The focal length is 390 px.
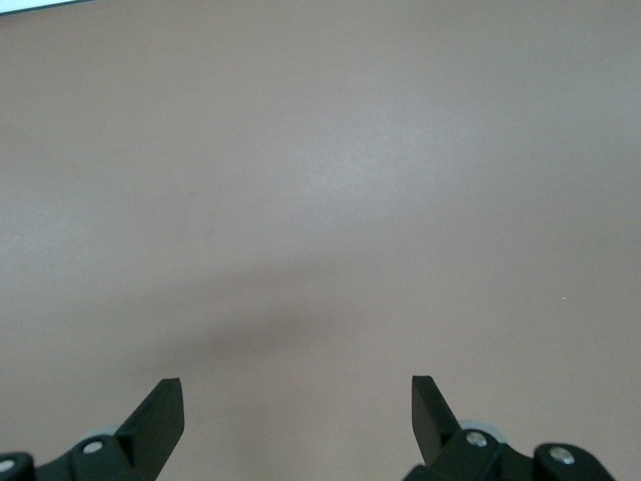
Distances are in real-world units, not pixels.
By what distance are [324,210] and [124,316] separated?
1.179 feet

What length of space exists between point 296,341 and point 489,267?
32.9 centimetres

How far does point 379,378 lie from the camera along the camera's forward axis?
0.629 metres

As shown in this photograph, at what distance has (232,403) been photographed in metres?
0.628

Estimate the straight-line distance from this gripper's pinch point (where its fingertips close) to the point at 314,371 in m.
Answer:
0.486

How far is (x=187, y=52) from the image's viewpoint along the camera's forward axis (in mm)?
584

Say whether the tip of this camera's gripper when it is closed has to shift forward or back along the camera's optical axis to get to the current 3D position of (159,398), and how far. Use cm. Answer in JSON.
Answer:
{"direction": "back", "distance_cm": 3.2}

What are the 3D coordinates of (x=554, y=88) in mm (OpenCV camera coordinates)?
(359, -238, 595)

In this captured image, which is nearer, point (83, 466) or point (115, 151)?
point (83, 466)

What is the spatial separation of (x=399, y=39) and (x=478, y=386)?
56.4cm

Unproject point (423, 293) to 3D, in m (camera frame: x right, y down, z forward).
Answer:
(0.160, 0.081, 0.618)

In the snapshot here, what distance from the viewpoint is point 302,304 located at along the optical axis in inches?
24.30

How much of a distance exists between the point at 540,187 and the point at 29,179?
80.0 centimetres

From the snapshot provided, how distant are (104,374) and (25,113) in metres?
0.425

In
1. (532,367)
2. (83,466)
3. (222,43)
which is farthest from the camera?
(532,367)

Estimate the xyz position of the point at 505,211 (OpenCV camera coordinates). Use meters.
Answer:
(0.288, -0.048, 0.610)

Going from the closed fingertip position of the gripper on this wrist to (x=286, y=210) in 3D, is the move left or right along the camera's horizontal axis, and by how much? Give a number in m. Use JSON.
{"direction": "left", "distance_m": 0.045}

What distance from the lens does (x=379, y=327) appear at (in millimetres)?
622

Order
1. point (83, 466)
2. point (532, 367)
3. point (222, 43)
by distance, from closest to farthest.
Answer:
point (83, 466)
point (222, 43)
point (532, 367)

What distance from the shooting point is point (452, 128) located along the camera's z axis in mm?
599

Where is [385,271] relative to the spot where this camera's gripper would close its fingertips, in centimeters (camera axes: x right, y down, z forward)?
(10.9, -1.4, 45.1)

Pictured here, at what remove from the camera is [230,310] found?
2.023 feet

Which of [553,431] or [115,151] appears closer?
[115,151]

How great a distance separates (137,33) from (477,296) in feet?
2.182

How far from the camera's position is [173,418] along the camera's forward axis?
0.141 m

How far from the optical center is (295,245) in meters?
0.610

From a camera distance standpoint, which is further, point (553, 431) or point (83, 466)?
point (553, 431)
